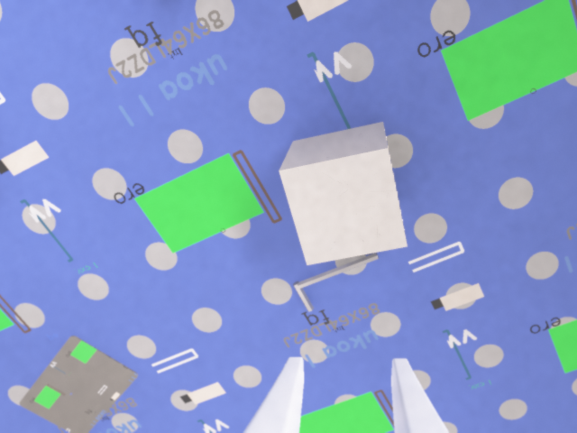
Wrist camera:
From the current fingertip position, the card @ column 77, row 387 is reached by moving 7.9 inches left, 7.3 inches down and 7.4 inches forward.
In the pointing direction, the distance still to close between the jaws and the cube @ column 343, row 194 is 5.3 inches.
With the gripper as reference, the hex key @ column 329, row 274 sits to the left.
